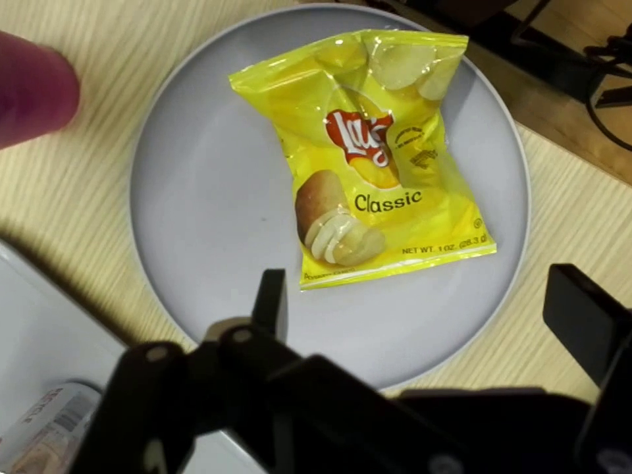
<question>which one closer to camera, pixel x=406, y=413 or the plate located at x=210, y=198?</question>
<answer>The closer one is pixel x=406, y=413.</answer>
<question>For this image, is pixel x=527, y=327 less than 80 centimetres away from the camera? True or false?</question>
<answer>True</answer>
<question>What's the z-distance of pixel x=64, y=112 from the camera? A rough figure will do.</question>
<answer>It's roughly 31 centimetres from the lens.</answer>
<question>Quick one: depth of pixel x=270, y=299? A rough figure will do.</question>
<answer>14 centimetres.</answer>
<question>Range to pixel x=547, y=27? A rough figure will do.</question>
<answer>88 centimetres.</answer>
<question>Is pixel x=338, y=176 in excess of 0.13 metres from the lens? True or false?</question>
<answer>True</answer>
